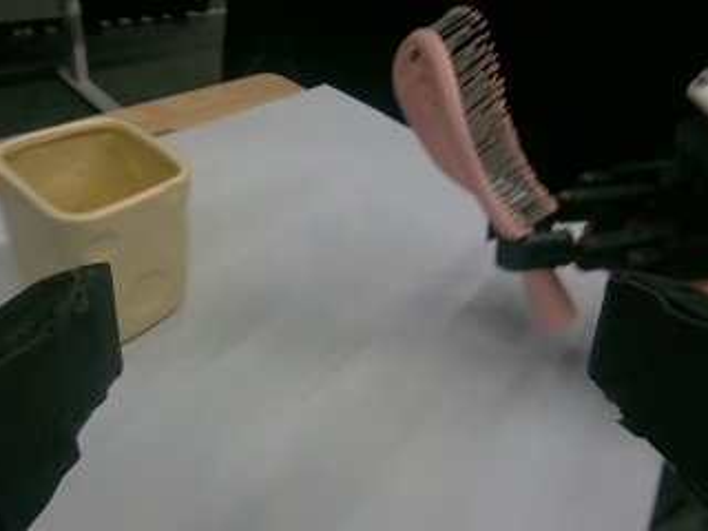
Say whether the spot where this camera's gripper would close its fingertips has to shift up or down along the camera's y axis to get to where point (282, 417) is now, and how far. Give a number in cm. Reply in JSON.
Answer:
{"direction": "down", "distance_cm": 8.4}

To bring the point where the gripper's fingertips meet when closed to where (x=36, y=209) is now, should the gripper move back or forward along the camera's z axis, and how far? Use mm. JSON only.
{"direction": "forward", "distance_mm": 98}

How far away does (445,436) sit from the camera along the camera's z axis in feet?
1.013

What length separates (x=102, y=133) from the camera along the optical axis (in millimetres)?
276

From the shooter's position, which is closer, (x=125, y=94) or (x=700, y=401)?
(x=700, y=401)

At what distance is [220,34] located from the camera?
2344mm

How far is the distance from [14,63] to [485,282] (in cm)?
200.7

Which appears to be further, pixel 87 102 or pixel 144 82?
pixel 144 82

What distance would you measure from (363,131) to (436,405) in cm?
36.5

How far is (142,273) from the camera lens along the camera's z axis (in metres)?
0.262

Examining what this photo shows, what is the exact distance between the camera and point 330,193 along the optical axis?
1.546 feet

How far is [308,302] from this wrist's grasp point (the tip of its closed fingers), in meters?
0.250

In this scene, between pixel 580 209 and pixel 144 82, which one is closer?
pixel 580 209

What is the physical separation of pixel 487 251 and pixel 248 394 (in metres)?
0.275

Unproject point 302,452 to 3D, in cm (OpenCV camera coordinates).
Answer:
(-3.0, 10.8, 27.5)

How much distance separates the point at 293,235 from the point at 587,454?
10.56 inches

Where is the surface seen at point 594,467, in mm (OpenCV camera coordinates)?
(154, 131, 323)

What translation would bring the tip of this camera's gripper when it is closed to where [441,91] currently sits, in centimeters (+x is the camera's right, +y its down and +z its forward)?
(3.9, -8.4, 10.2)

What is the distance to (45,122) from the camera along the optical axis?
1.461 metres

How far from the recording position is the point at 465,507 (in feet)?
0.914

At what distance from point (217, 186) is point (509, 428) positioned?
12.21 inches

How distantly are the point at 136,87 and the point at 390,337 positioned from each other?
5.944 ft

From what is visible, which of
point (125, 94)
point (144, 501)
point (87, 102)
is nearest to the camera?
point (144, 501)

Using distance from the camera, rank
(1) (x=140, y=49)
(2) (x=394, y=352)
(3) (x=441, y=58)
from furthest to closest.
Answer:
(1) (x=140, y=49) > (2) (x=394, y=352) > (3) (x=441, y=58)

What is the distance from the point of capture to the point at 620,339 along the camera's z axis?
86 millimetres

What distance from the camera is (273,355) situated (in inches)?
12.53

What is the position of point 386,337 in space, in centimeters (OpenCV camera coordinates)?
(2.3, 5.3, 35.6)
